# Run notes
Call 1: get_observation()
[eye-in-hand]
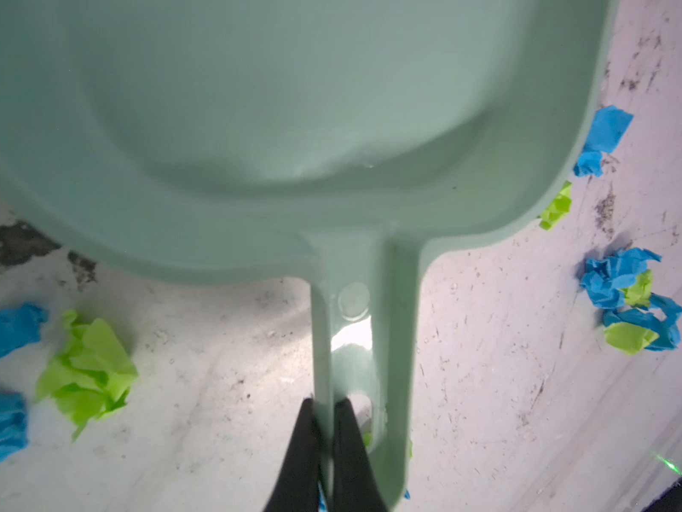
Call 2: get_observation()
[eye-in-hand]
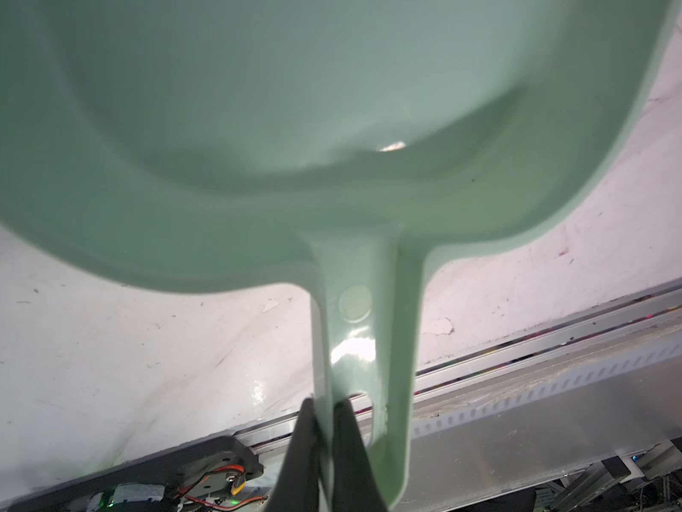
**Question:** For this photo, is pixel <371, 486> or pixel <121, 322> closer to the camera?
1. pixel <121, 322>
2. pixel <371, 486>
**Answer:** 2.

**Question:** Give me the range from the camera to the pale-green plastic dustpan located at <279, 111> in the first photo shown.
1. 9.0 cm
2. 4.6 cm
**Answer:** 1.

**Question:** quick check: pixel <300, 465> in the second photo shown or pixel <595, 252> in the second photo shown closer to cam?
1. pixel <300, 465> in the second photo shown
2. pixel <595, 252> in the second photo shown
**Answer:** 1.

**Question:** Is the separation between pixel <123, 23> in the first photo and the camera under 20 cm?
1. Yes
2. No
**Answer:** 1.

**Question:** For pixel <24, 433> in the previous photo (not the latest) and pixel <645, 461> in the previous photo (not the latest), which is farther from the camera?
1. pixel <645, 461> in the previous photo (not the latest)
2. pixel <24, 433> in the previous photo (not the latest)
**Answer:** 1.

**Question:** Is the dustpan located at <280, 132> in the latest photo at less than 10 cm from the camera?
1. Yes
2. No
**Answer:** 1.

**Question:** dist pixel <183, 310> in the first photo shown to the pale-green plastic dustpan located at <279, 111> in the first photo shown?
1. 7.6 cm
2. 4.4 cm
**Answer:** 1.

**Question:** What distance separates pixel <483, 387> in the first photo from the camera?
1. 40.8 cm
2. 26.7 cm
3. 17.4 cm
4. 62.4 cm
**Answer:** 3.

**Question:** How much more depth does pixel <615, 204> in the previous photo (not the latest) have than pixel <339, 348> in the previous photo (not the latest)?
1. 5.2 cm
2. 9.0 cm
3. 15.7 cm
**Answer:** 2.

